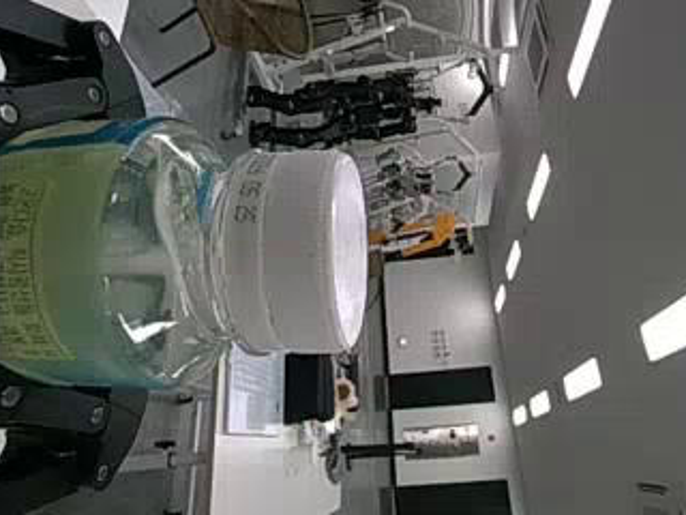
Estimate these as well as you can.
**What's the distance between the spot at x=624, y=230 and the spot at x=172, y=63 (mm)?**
About 3181 mm

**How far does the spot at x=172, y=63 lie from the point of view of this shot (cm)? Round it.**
About 241 cm

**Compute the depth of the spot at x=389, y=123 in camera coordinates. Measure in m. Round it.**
About 3.23 m

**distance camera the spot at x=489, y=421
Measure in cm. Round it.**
About 647 cm

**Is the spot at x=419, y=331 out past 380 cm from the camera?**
Yes

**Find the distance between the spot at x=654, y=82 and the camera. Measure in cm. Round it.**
About 277 cm

